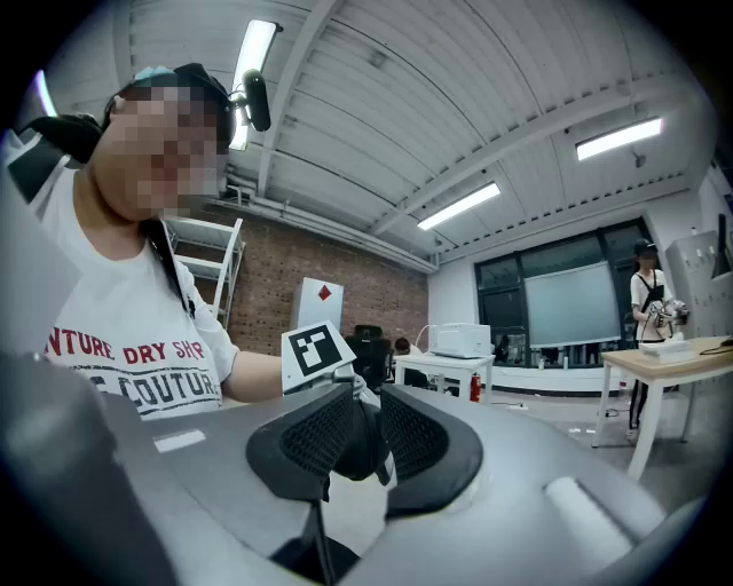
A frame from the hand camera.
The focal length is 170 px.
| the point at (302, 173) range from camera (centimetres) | 193 |
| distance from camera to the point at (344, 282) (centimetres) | 284 |
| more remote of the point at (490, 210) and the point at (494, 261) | point at (494, 261) |
